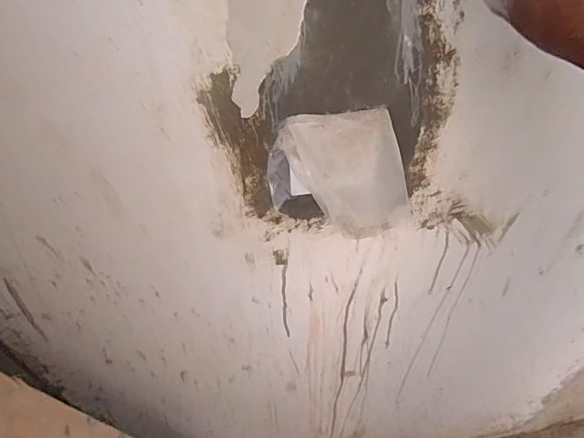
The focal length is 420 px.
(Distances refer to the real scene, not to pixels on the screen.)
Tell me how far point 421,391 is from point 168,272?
2.132 feet

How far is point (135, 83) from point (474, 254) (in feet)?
1.50

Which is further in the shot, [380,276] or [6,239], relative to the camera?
[380,276]

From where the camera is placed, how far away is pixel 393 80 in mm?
361

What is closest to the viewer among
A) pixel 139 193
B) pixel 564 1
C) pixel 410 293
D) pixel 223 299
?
pixel 564 1

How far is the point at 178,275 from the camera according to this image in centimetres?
49.8

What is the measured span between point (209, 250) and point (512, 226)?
0.37 meters

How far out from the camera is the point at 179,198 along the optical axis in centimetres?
41.7

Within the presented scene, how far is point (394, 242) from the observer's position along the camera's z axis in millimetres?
522

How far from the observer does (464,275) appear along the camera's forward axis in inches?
23.39

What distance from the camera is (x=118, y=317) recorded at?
0.54 m

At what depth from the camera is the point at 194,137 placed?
1.222ft

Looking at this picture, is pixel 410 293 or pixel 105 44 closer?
pixel 105 44

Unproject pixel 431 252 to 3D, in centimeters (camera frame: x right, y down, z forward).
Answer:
(17.8, 4.3, 54.4)

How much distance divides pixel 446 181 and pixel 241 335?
0.36 m

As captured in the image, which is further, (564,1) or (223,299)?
(223,299)

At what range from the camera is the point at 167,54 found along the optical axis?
1.039ft

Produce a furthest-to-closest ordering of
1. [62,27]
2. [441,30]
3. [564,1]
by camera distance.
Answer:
[441,30], [62,27], [564,1]

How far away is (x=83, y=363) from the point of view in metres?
0.61

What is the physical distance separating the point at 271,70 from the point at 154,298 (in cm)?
32.5

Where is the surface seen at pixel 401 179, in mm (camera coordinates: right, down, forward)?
(94, -34, 363)

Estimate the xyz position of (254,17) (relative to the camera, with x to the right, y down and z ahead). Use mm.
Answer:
(-27, -147, 309)

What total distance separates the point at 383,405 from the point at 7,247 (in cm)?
76.9
